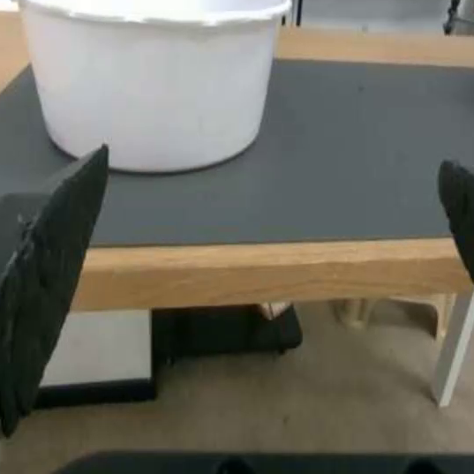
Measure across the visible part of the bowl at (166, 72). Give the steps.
Actual size ≈ 18.7 cm
Edges: (31, 66), (269, 78)
Apparent size = √((269 - 31)² + (78 - 66)²) = 238 px
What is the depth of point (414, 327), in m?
1.452
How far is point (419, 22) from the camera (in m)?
3.327
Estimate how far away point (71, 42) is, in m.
0.290
